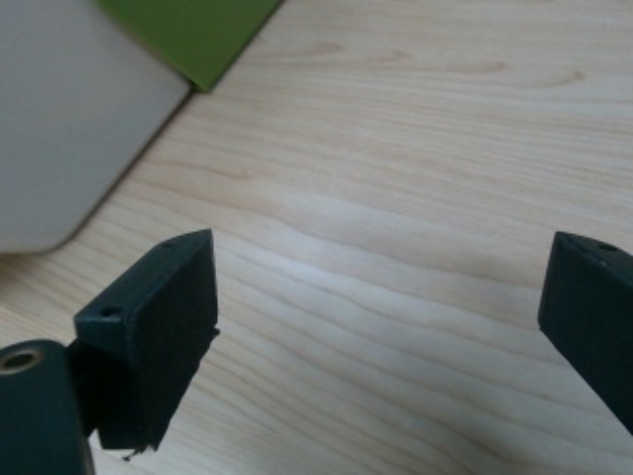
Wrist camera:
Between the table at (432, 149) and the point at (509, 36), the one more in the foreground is the table at (432, 149).
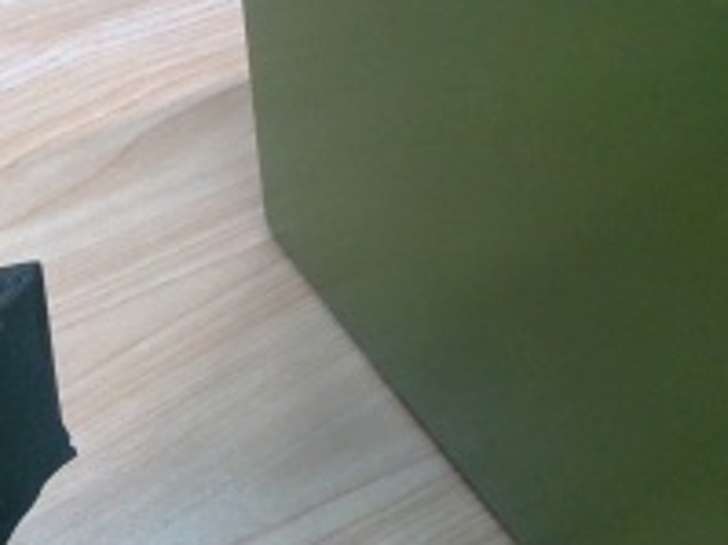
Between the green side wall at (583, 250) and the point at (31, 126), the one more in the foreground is the green side wall at (583, 250).
